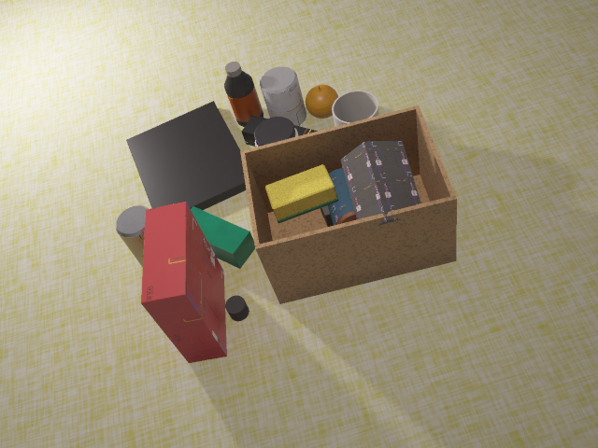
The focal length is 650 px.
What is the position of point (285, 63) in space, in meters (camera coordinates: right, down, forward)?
(-0.030, -0.353, 1.442)

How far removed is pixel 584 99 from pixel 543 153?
6.08 inches

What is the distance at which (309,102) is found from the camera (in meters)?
1.285

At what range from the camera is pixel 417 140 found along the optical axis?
1.117 metres

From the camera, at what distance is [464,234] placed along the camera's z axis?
1.102 metres

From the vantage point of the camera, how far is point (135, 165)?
4.315 feet

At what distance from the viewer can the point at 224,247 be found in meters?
1.120

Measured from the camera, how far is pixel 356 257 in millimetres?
1017

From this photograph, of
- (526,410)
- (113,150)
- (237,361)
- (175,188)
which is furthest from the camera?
(113,150)

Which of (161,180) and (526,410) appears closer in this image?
(526,410)

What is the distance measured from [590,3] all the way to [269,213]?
0.815 metres

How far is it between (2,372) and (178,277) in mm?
437

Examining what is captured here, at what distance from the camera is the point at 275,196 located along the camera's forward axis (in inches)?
41.03

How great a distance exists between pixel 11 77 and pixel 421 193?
1.066 m

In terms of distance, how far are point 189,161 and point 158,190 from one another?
0.280 feet

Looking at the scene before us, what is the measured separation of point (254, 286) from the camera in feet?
3.682

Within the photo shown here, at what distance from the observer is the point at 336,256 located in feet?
3.301

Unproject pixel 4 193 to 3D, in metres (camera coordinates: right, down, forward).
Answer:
(-0.618, -0.064, 1.372)

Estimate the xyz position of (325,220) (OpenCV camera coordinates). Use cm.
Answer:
(4.7, -0.6, 115.6)

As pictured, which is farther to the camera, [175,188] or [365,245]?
[175,188]

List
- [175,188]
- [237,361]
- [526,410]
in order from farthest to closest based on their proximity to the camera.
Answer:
1. [175,188]
2. [237,361]
3. [526,410]

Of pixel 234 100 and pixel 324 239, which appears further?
pixel 234 100

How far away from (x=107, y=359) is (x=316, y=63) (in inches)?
29.64
